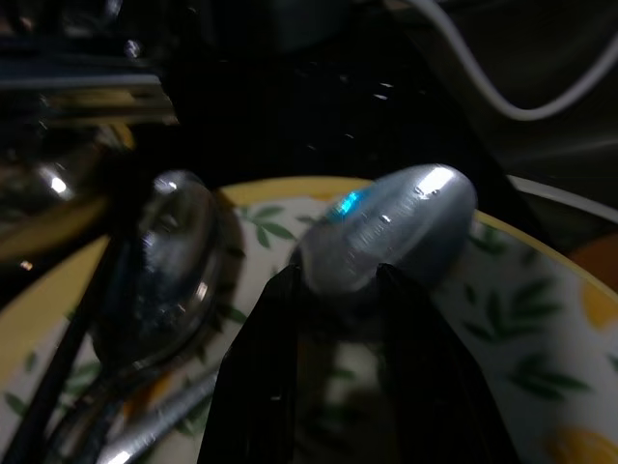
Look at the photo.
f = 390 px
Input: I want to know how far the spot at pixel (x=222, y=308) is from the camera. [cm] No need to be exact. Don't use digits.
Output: thirteen centimetres
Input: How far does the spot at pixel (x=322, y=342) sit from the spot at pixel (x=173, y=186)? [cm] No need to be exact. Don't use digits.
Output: seven centimetres
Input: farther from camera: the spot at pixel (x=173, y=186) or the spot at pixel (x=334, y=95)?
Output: the spot at pixel (x=334, y=95)
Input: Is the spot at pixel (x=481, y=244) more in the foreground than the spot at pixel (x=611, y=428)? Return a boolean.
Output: false
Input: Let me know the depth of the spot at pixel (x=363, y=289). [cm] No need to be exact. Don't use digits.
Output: eleven centimetres
